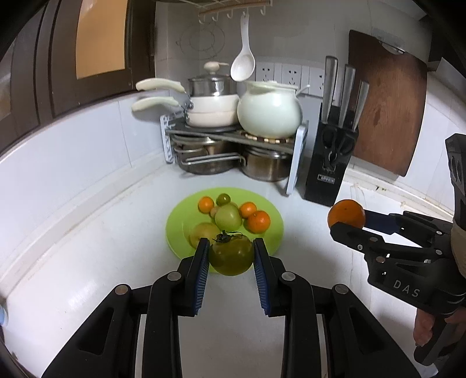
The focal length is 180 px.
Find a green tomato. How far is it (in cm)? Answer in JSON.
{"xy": [232, 257], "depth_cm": 10.3}
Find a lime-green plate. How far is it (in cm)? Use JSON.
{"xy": [185, 217], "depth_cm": 34.7}
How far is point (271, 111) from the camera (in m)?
0.327
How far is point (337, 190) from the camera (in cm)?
36.4
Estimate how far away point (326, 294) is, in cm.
6.4
